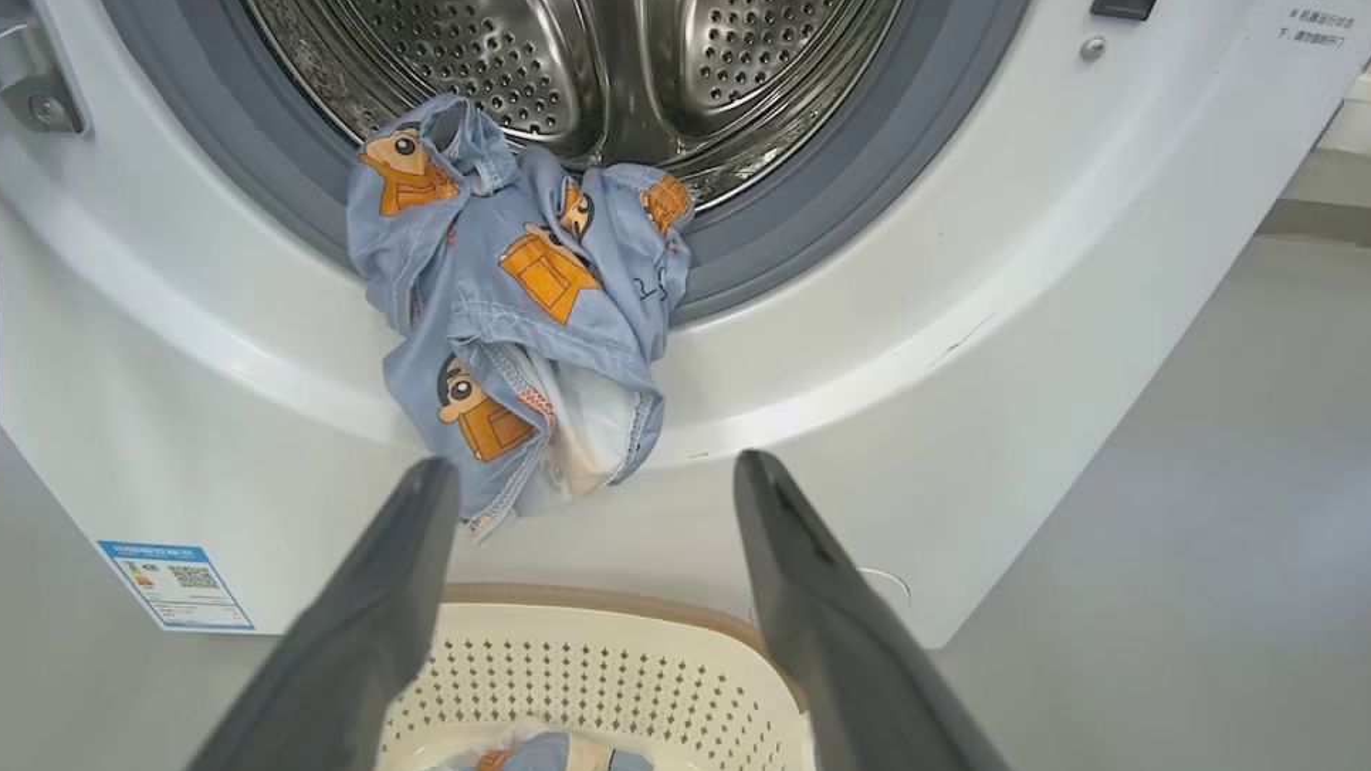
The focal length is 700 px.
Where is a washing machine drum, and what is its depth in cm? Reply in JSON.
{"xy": [727, 19], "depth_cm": 31.4}
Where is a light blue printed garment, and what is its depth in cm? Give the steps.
Location: (520, 260)
Opposite edges: (458, 98), (615, 482)
Size in the image = √((615 − 458)² + (482 − 98)²) = 415 px
Real size ≈ 18.2 cm
Distance from the camera = focal length × real size / size in the image = 700 × 18.2 / 415 = 30.7 cm
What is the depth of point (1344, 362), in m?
0.82
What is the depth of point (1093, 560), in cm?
58.7
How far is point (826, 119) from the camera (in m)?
0.30
